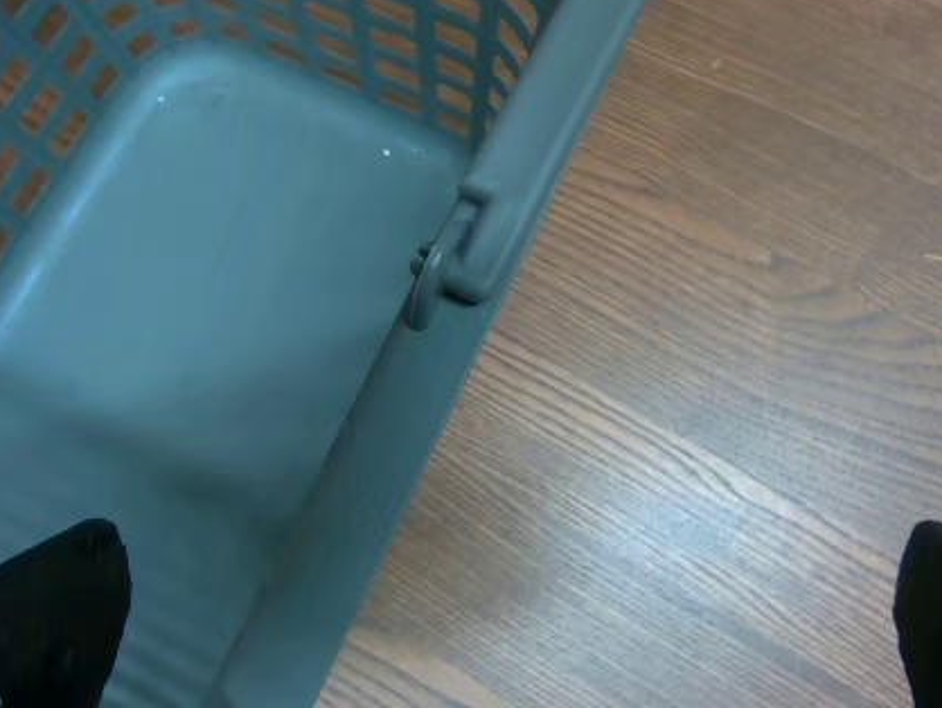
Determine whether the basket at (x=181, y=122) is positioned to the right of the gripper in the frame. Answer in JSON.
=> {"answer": false}
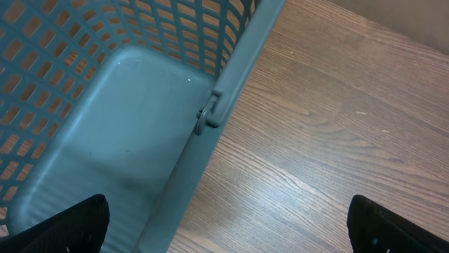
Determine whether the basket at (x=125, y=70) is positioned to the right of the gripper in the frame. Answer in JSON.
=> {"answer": false}
